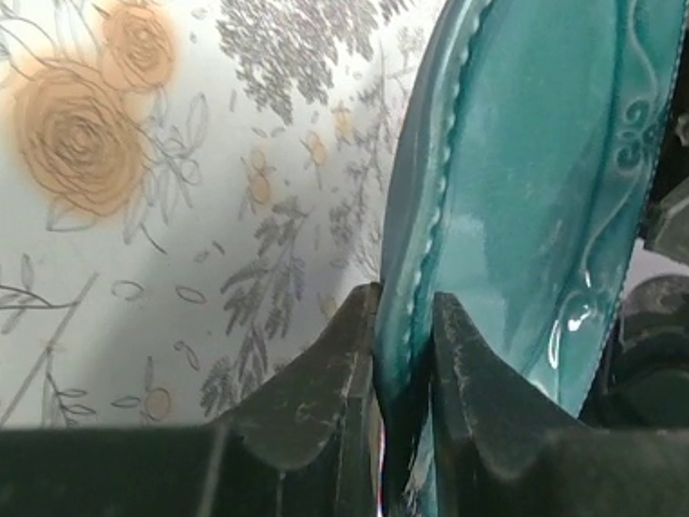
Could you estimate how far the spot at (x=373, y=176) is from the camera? Roughly 34.3 centimeters from the viewpoint.
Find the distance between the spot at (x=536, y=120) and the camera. I'd estimate 17.5 centimeters.
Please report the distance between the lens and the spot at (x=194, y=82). The camera is 24.1 centimeters from the spot at (x=194, y=82).
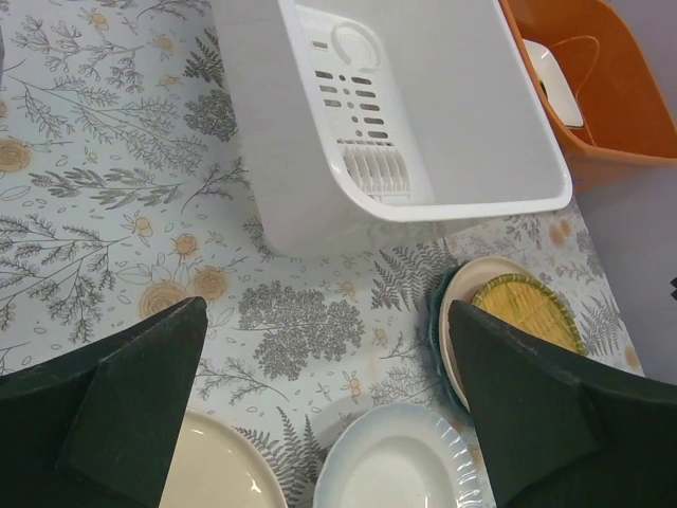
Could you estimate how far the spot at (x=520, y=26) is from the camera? Roughly 63.1 centimeters from the viewpoint.
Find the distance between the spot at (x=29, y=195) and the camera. I'd estimate 30.4 centimeters.
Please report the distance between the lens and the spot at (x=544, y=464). The camera is 8.4 centimeters from the spot at (x=544, y=464).
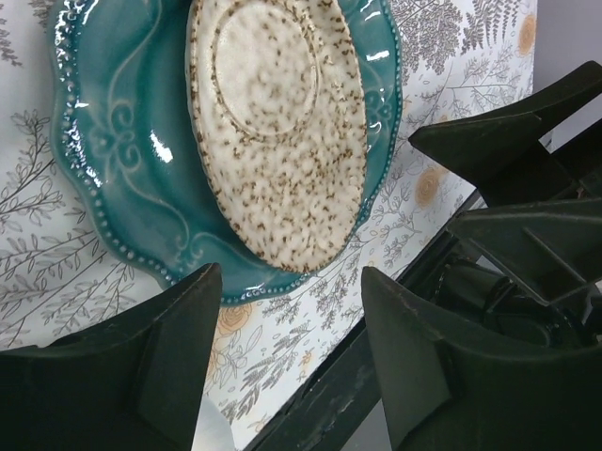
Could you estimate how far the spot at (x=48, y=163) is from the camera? Roughly 15.0 centimeters from the viewpoint.
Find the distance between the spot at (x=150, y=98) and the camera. I'd estimate 15.8 centimeters.
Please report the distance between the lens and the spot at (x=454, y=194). The camera is 39.3 centimeters from the spot at (x=454, y=194).
